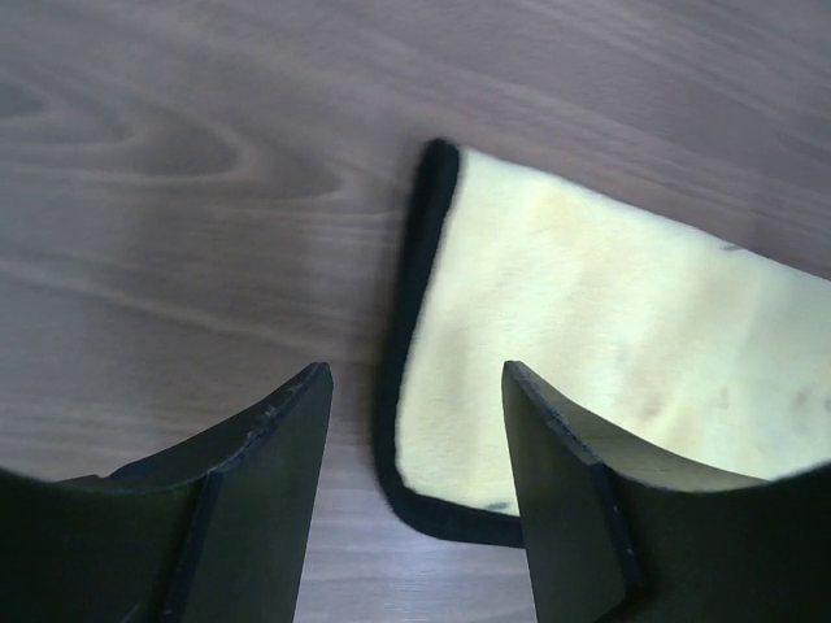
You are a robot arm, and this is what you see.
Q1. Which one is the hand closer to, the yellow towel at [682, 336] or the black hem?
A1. the black hem

